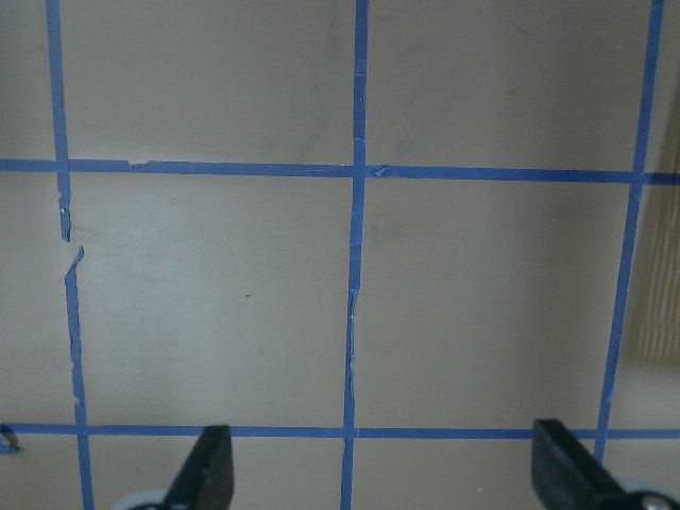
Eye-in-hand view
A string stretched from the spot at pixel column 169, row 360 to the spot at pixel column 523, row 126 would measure 37 cm.
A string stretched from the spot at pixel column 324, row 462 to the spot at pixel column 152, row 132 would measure 33 cm.
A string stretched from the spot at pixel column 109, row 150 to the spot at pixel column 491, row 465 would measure 44 cm.
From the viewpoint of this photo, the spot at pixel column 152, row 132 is 40 cm away.
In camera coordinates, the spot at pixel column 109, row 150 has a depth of 41 cm.
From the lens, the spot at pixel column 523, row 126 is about 41 cm away.
